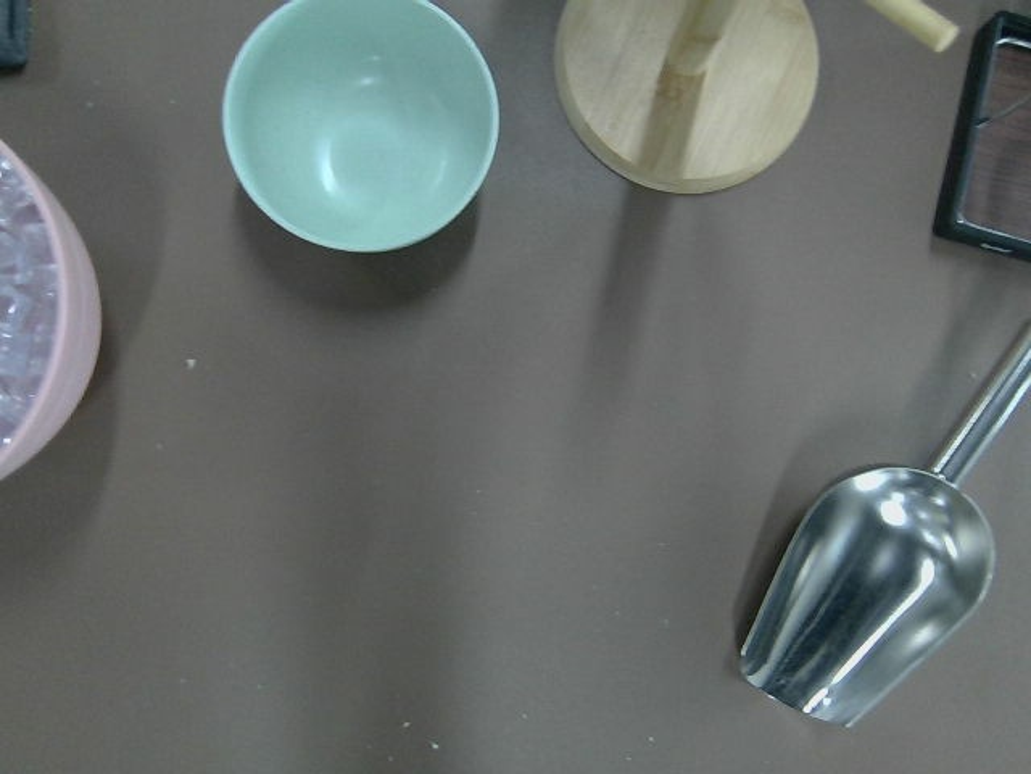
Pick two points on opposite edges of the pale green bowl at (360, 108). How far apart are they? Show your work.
Real span ≈ 13.4 cm
Edges: (223, 125), (496, 125)
Span in the image = 496 - 223 = 273 px
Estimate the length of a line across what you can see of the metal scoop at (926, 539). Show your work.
Real span ≈ 8.7 cm
Edges: (860, 473), (982, 595)
Span in the image = √((982 - 860)² + (595 - 473)²) = 173 px
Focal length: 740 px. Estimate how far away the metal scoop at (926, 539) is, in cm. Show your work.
Depth = focal length · real span / span in the image = 740 · 8.7 / 173 = 37.2 cm
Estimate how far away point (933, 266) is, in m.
0.429
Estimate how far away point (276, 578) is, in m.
0.410
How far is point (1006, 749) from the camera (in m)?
0.415
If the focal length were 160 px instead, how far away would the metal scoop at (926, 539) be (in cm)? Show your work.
Depth = focal length · real span / span in the image = 160 · 8.7 / 173 = 8.0 cm
